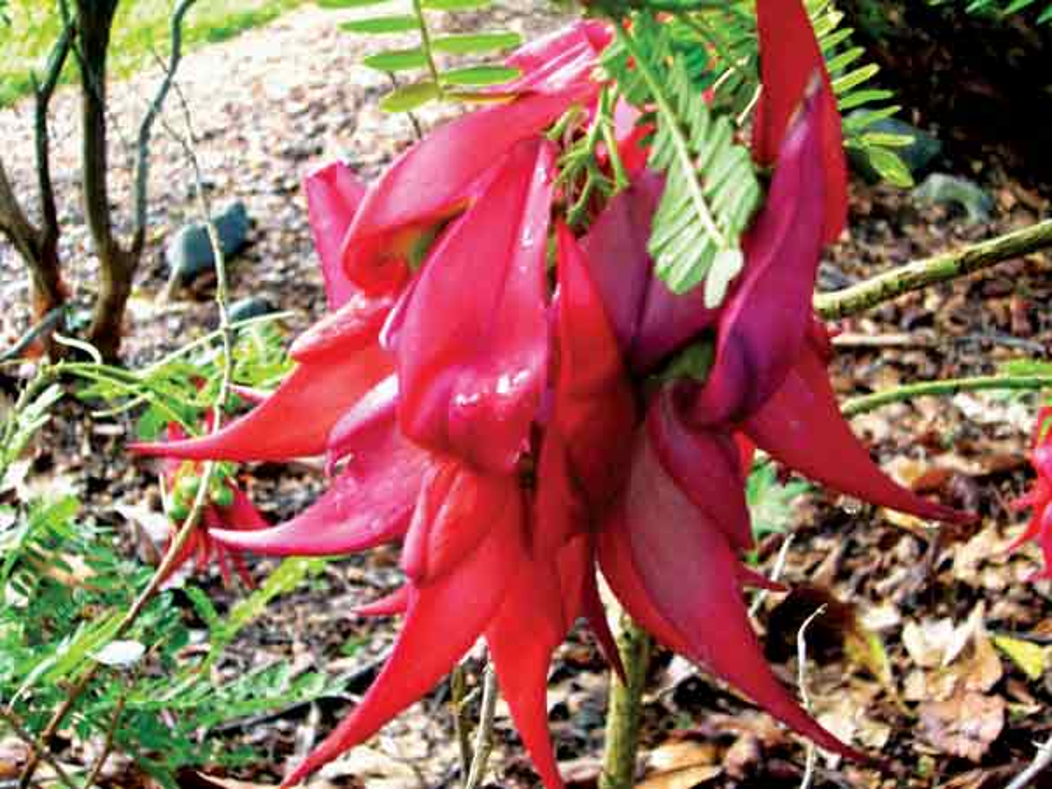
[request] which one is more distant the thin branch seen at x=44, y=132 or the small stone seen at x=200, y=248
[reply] It's the small stone.
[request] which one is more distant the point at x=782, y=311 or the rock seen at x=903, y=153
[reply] It's the rock seen at x=903, y=153.
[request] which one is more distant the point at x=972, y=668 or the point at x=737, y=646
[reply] It's the point at x=972, y=668.
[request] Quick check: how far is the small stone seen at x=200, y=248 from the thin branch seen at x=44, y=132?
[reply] Looks like 0.37 m.
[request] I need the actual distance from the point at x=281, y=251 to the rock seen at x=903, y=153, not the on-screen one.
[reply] About 0.66 m.
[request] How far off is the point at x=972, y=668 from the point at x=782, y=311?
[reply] The distance is about 0.79 m.
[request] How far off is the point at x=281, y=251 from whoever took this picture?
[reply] 2.04 m.
